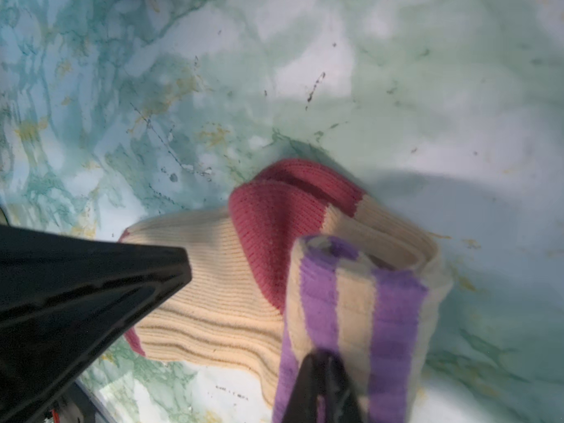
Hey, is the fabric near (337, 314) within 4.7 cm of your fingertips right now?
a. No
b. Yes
b.
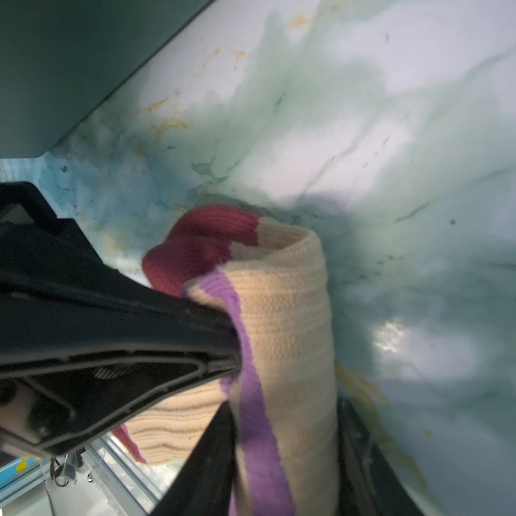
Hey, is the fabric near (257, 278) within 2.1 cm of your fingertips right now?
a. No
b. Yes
a.
